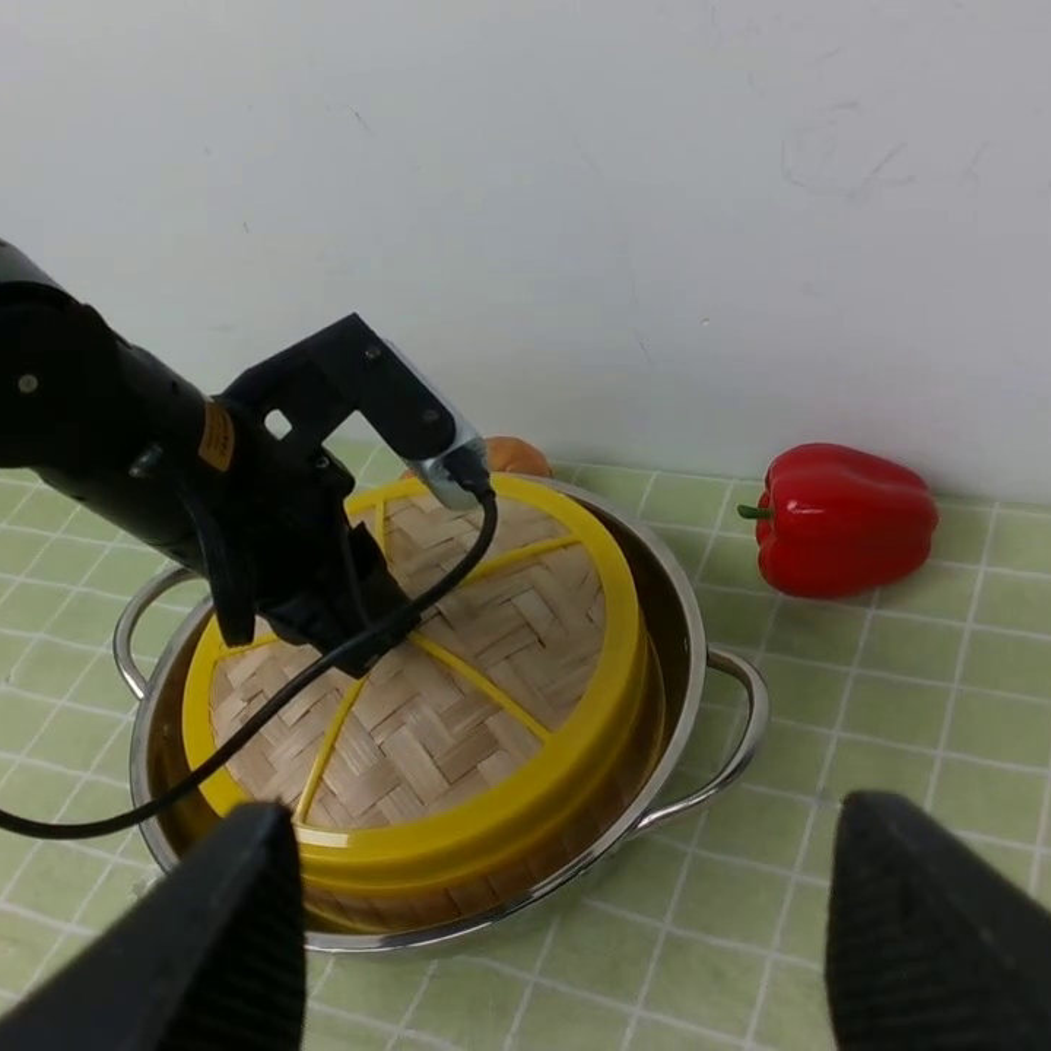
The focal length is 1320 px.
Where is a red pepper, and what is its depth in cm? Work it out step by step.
Pixel: (847, 505)
Opposite edges: (759, 543), (926, 487)
Size in pixels = sqrt((926 - 759)**2 + (543 - 487)**2) = 176 px
Actual size ~ 8.9 cm
Depth = focal length * actual size / size in pixels = 1320 * 8.9 / 176 = 66.8 cm
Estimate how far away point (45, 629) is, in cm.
83.9
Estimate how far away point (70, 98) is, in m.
0.757
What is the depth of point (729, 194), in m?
0.640
